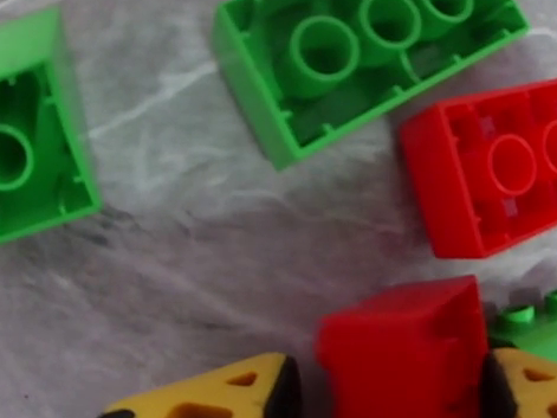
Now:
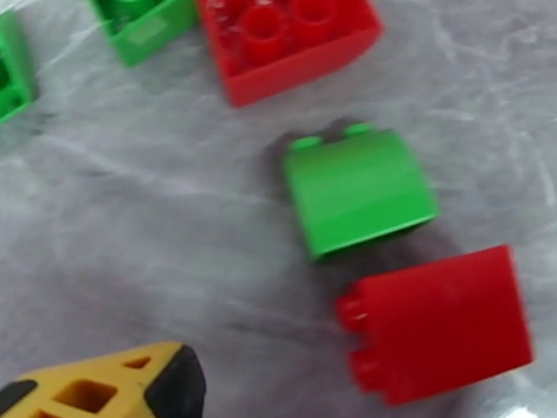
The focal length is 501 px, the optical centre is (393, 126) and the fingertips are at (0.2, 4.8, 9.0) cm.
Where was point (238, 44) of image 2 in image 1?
[480, 187]
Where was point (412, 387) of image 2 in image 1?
out of view
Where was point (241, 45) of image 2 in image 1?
[485, 190]
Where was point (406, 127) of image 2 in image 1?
out of view
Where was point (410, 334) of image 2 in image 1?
out of view
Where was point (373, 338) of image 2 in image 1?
out of view
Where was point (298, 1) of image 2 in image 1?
[547, 137]
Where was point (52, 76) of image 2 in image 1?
[124, 144]
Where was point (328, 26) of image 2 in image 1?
out of view
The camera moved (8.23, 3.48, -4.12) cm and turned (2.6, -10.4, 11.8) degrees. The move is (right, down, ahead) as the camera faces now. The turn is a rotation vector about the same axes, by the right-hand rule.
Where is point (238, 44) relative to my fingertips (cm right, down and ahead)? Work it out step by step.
Same point in image 1: (480, 187)
Lens distortion: small
Corrected for the turn = (480, 187) rotated by (-2.6, 10.4, -11.8) degrees = (592, 184)
Disparity in x = 592 - 238 = 354 px
Pixels from centre = 592 - 393 = 199 px
Depth = (focal length * move right - pixels from centre * move ahead) / disparity = (501 * 8.23 - 199 * (-4.12)) / 354 = (4123.23 - (-819.88)) / 354 = 4943.11 / 354 = 14.0 cm
Right of the camera ~ -4.6 cm
Down from the camera ~ -2.4 cm
Offset = (right, down, depth) - fingertips = (-4.6, -2.4, 14.0) - (0.2, 4.8, 9.0) = (-4.8, -7.2, 5.0) cm
Between the fingers? no
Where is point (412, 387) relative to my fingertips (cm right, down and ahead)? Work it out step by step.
Same point in image 1: out of view, so can't triangulate
Estimated depth ~ 10.3 cm
Right of the camera ~ 0.4 cm
Down from the camera ~ 6.0 cm
Offset = (right, down, depth) - fingertips = (0.4, 6.0, 10.3) - (0.2, 4.8, 9.0) = (0.2, 1.2, 1.3) cm
Between the fingers? maybe
